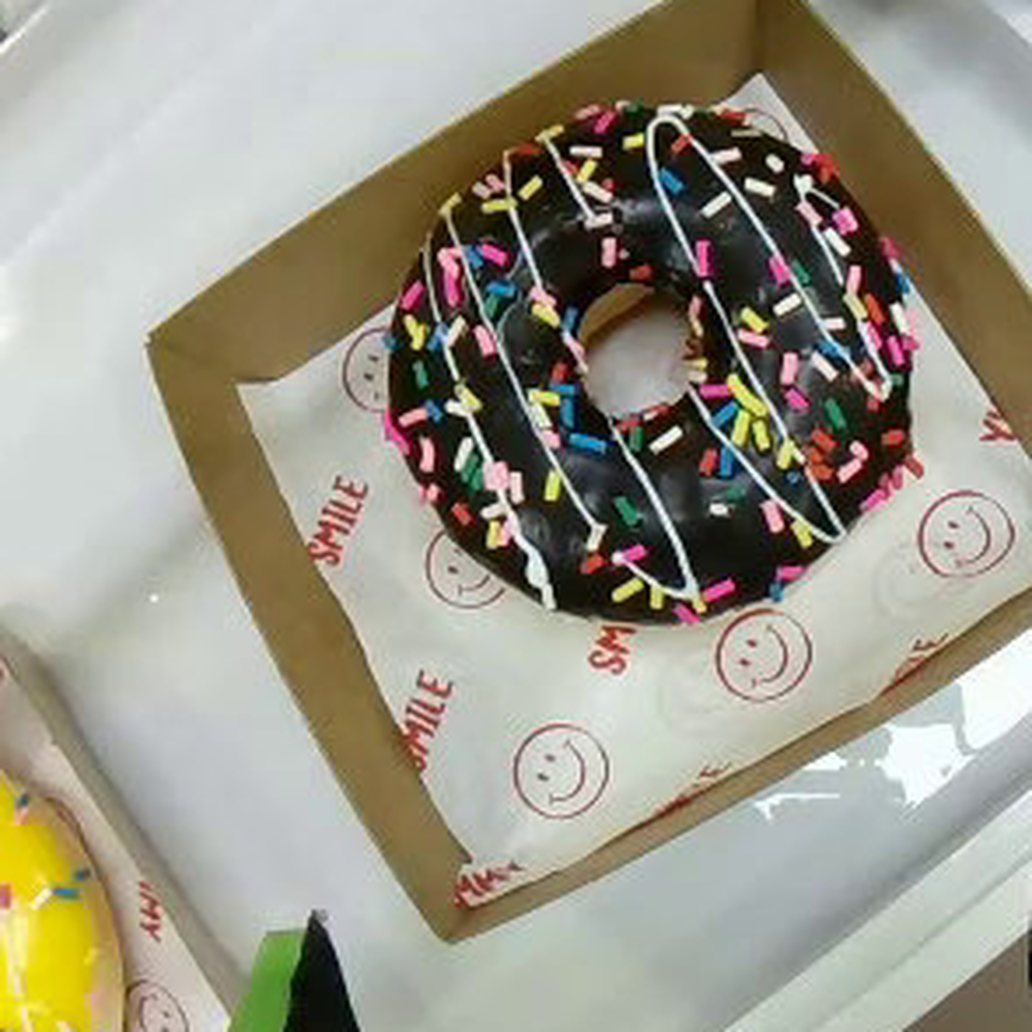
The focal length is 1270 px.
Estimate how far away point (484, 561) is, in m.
0.219
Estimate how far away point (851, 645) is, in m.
0.226
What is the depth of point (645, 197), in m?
0.212
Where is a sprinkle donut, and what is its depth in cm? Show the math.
Pixel: (687, 509)
Edges: (390, 352), (911, 372)
Apparent size = √((911 - 390)² + (372 - 352)²) = 521 px
Actual size ≈ 9.1 cm
Distance = focal length × actual size / apparent size = 1270 × 9.1 / 521 = 22.2 cm
